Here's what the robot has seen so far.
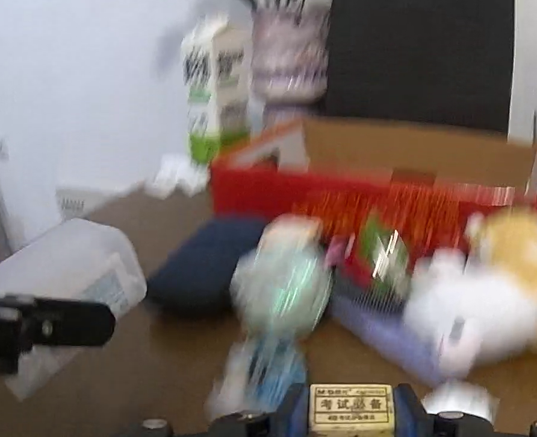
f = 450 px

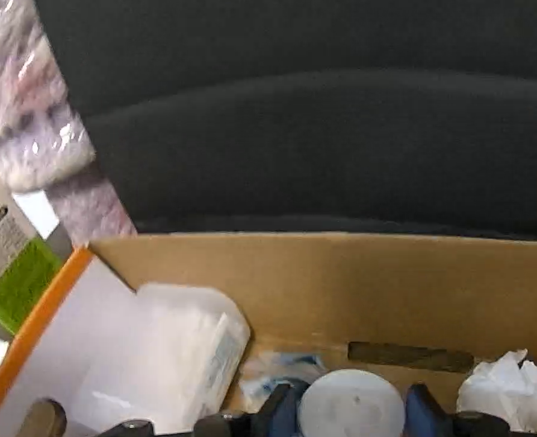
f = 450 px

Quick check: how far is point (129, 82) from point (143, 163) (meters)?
0.041
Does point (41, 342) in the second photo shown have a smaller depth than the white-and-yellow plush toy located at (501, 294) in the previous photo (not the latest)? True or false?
true
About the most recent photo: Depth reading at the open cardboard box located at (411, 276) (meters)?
0.151
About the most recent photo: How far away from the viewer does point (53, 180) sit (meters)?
0.241
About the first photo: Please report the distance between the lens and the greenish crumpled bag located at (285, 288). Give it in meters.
0.266
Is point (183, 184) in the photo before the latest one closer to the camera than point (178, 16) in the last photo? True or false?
false
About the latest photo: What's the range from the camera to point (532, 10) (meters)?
0.093
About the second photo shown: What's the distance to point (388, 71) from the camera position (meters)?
0.128
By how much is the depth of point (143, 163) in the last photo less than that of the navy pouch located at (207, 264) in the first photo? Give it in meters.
0.131
